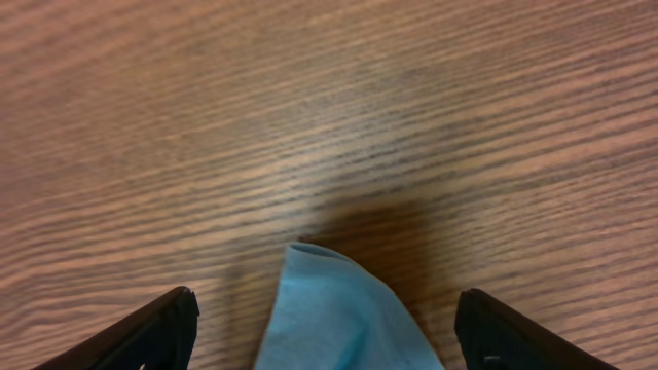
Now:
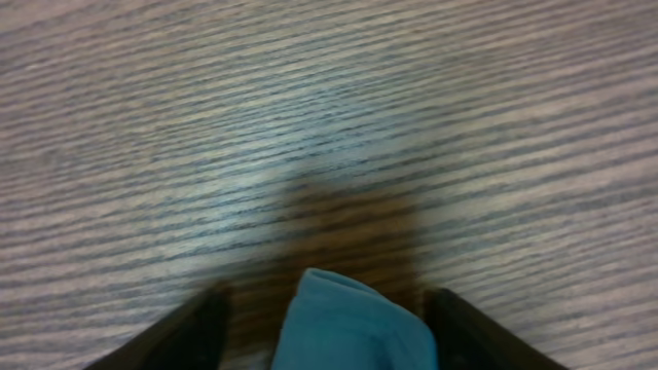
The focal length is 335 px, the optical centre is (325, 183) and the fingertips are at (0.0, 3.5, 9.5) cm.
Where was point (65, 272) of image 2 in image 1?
[119, 246]
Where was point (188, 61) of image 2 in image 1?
[203, 83]
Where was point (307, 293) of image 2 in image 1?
[291, 262]
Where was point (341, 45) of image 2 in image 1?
[322, 65]
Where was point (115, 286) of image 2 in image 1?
[155, 256]
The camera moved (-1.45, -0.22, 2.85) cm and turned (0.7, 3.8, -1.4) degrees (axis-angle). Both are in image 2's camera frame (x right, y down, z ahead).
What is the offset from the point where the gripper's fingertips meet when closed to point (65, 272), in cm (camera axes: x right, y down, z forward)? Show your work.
Same point in image 1: (119, 246)
Lens distortion: small
With the camera's turn undone = (119, 246) rotated by (-0.7, -3.8, 1.4) degrees = (85, 248)
Shift in y = 248 - 272 = -24 px
Pixels from centre = 248 - 183 = 65 px
Depth = (focal length * move down - pixels from centre * move ahead) / shift = (335 * (-0.22) - 65 * 2.85) / (-24) = (-73.7 - 185.25) / (-24) = -258.95 / (-24) = 10.8 cm
Right of the camera = (x - centre x) * depth / focal length = (65 - 325) * 10.8 / 335 = -8.4 cm
Down from the camera = (y - centre y) * depth / focal length = (272 - 183) * 10.8 / 335 = 2.9 cm
Offset = (right, down, depth) - fingertips = (-8.4, 2.9, 10.8) - (0.0, 3.5, 9.5) = (-8.4, -0.6, 1.3) cm
If I closed now, would that point be between the fingertips? no
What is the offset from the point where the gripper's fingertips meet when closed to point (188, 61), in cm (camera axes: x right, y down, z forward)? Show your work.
Same point in image 1: (203, 83)
Lens distortion: small
With the camera's turn undone = (203, 83) rotated by (-0.7, -3.8, 1.4) degrees = (180, 82)
Shift in y = 82 - 61 = 21 px
Pixels from centre = 82 - 183 = -101 px
Depth = (focal length * move down - pixels from centre * move ahead) / shift = (335 * (-0.22) - (-101) * 2.85) / 21 = (-73.7 - (-287.85)) / 21 = 214.15 / 21 = 10.2 cm
Right of the camera = (x - centre x) * depth / focal length = (188 - 325) * 10.2 / 335 = -4.2 cm
Down from the camera = (y - centre y) * depth / focal length = (61 - 183) * 10.2 / 335 = -3.7 cm
Offset = (right, down, depth) - fingertips = (-4.2, -3.7, 10.2) - (0.0, 3.5, 9.5) = (-4.2, -7.2, 0.7) cm
If I closed now, would that point be between the fingertips? no
